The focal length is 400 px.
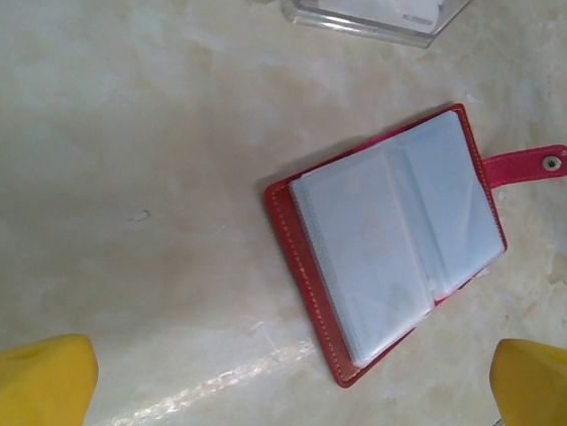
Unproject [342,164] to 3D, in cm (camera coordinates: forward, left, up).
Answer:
(19.1, -2.8, 2.3)

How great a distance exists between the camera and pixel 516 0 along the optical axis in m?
0.309

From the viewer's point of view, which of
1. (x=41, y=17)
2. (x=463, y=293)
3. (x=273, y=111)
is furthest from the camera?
(x=463, y=293)

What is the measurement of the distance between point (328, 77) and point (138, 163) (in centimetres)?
10.6

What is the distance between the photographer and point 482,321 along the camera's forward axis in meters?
0.256

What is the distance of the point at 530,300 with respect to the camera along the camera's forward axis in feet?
0.947

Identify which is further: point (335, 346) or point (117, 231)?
point (335, 346)

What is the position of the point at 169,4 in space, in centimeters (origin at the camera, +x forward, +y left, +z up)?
(16.2, 4.6, 8.5)

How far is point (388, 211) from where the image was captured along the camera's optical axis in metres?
0.204

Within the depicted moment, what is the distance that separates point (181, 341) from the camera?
0.155m

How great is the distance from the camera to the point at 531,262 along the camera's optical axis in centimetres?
29.2

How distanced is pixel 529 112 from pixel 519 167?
0.084 m

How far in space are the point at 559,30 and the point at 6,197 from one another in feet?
1.407

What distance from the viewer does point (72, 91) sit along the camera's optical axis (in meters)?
0.141

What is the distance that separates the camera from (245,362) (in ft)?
0.550

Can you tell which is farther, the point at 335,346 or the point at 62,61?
the point at 335,346

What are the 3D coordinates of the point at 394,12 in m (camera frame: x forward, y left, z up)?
(0.213, -0.061, 0.109)

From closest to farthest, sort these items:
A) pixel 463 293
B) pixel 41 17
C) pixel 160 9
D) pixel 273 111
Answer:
pixel 41 17 < pixel 160 9 < pixel 273 111 < pixel 463 293

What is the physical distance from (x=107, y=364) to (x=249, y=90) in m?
0.124

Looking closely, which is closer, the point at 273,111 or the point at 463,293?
the point at 273,111

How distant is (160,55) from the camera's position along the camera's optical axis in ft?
0.519

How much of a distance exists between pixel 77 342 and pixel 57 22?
11.4cm

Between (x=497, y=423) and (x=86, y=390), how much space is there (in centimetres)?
26.8
